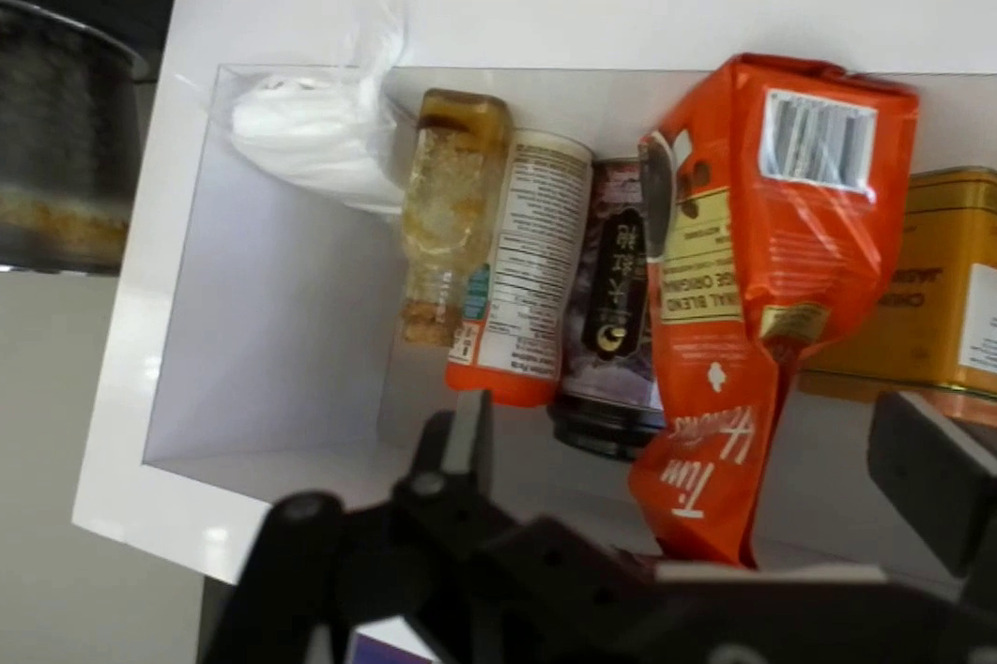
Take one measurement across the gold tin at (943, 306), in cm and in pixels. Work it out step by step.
Real span ≈ 9.9 cm
Edge pixels: (929, 387), (968, 167)
Span in pixels = √((968 − 929)² + (387 − 167)²) = 223 px
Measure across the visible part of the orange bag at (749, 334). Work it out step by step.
Real span ≈ 18.2 cm
Edge pixels: (717, 563), (789, 58)
Span in pixels = √((789 − 717)² + (563 − 58)²) = 510 px
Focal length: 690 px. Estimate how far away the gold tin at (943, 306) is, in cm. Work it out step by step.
Depth = focal length × real span ÷ span in pixels = 690 × 9.9 ÷ 223 = 30.6 cm
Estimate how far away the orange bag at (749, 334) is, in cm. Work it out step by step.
Depth = focal length × real span ÷ span in pixels = 690 × 18.2 ÷ 510 = 24.6 cm
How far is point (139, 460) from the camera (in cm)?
34.3
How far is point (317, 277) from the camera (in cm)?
43.2
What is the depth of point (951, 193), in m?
0.307
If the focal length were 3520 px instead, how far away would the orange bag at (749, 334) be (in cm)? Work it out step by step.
Depth = focal length × real span ÷ span in pixels = 3520 × 18.2 ÷ 510 = 125.6 cm
